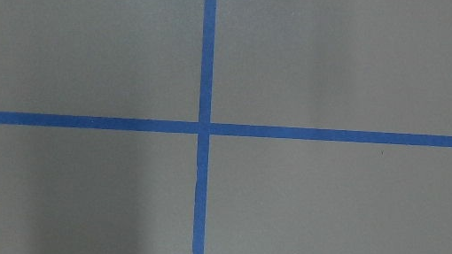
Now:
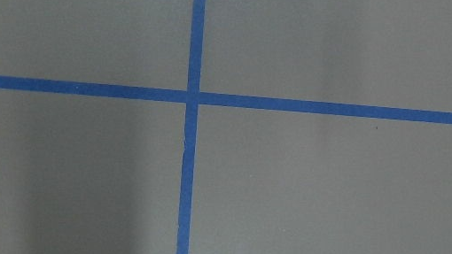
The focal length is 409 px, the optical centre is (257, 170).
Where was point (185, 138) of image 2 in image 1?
[197, 168]
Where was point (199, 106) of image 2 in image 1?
[211, 136]
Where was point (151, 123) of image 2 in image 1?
[165, 154]
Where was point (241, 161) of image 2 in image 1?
[252, 188]
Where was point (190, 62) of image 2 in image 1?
[200, 94]
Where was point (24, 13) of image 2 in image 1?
[40, 52]
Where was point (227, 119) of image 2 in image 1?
[237, 149]
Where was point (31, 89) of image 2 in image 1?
[47, 125]
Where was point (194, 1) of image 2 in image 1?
[204, 36]
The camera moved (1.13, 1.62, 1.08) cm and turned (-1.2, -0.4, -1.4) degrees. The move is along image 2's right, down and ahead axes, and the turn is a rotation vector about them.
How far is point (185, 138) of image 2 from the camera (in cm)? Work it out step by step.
In image 1: (197, 168)
Lens distortion: small
Without the rotation = (197, 168) rotated by (1.2, 0.4, 1.4) degrees = (200, 158)
Shift in y = 158 - 138 = 20 px
Pixels from centre = 158 - 170 = -12 px
Depth = (focal length × move down - pixels from centre × move ahead) / shift = (409 × 1.62 - (-12) × 1.08) / 20 = (662.58 - (-12.96)) / 20 = 675.54 / 20 = 33.8 cm
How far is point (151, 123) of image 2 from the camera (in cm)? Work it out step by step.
In image 1: (165, 154)
Lens distortion: small
Without the rotation = (165, 154) rotated by (1.2, 0.4, 1.4) degrees = (168, 143)
Shift in y = 143 - 123 = 20 px
Pixels from centre = 143 - 170 = -27 px
Depth = (focal length × move down - pixels from centre × move ahead) / shift = (409 × 1.62 - (-27) × 1.08) / 20 = (662.58 - (-29.16)) / 20 = 691.74 / 20 = 34.6 cm
